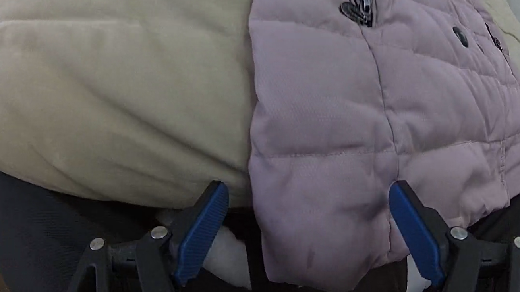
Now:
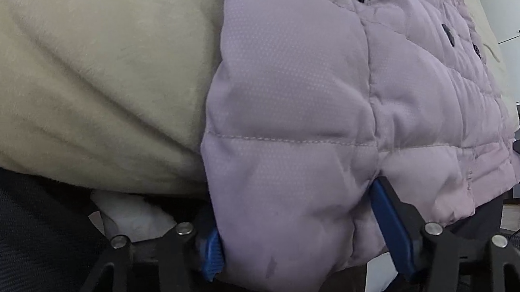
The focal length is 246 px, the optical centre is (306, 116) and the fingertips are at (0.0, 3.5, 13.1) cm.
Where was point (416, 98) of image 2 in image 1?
[428, 105]
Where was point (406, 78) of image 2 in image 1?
[416, 89]
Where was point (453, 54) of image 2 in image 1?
[466, 55]
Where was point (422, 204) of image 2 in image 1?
[450, 200]
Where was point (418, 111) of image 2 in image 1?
[431, 117]
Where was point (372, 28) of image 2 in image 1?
[379, 50]
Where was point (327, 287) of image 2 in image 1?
[369, 281]
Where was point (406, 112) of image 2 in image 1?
[419, 119]
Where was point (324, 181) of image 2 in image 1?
[349, 184]
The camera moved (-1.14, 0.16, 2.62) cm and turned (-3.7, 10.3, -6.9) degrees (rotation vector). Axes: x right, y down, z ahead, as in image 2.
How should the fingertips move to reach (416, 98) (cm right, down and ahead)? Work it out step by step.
Same point in image 1: (428, 105)
Lens distortion: too large to triangulate
Estimated depth ≈ 14.7 cm
Right of the camera ≈ 7.1 cm
Down from the camera ≈ -1.2 cm
From the fingertips = (right, down, depth) − fingertips = (7.1, -1.2, 14.7) − (0.0, 3.5, 13.1) = (7.1, -4.7, 1.6) cm
Would the fingertips close on that exact spot? no
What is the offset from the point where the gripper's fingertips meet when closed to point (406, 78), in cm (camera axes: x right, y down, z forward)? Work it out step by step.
Same point in image 1: (416, 89)
Lens distortion: too large to triangulate
Estimated depth ≈ 14.6 cm
Right of the camera ≈ 6.4 cm
Down from the camera ≈ -2.4 cm
From the fingertips = (right, down, depth) − fingertips = (6.4, -2.4, 14.6) − (0.0, 3.5, 13.1) = (6.4, -5.9, 1.5) cm
Would the fingertips close on that exact spot? no
